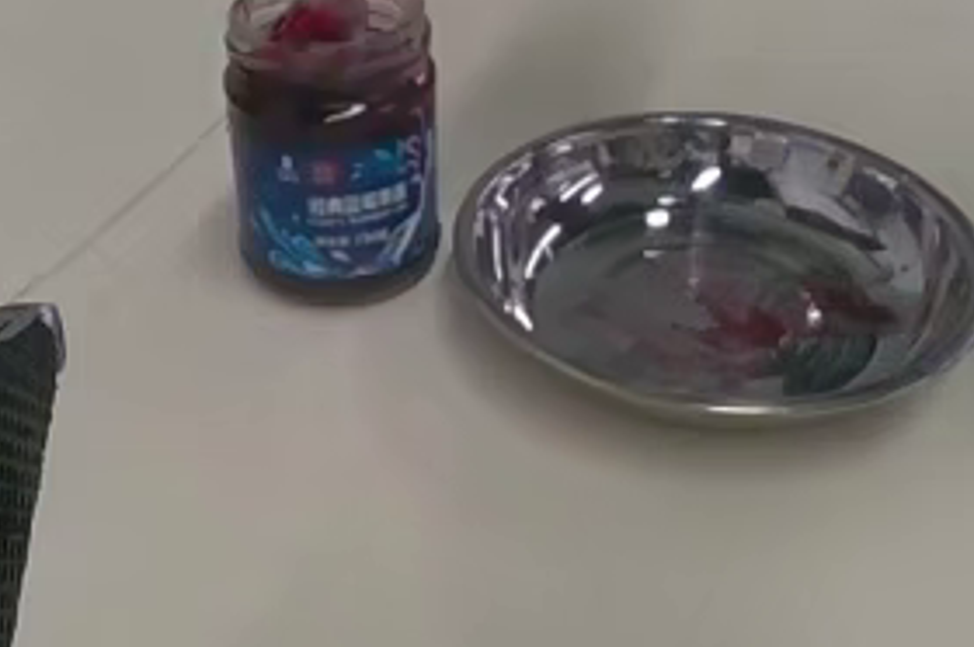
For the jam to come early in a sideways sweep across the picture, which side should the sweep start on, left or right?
left

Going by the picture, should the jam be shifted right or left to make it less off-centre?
right

